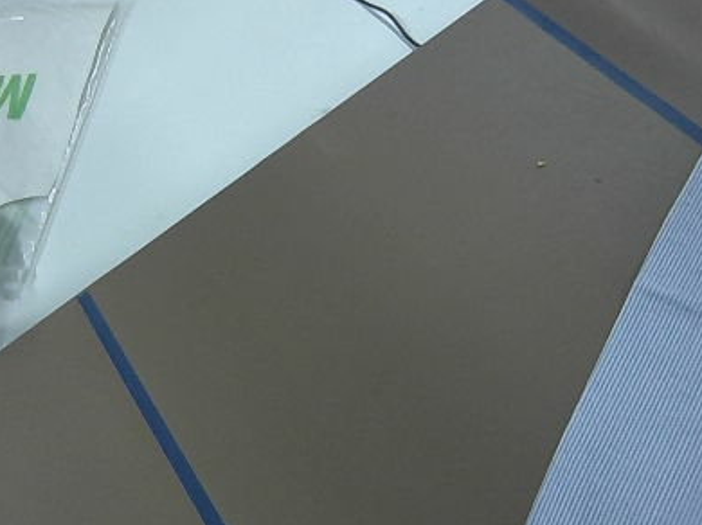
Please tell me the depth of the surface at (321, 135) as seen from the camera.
63.5 cm
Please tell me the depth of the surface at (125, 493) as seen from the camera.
53.0 cm
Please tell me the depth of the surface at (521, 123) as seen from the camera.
60.2 cm
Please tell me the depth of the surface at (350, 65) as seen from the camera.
80.3 cm
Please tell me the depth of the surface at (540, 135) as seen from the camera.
59.3 cm
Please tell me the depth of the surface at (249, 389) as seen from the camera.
54.7 cm
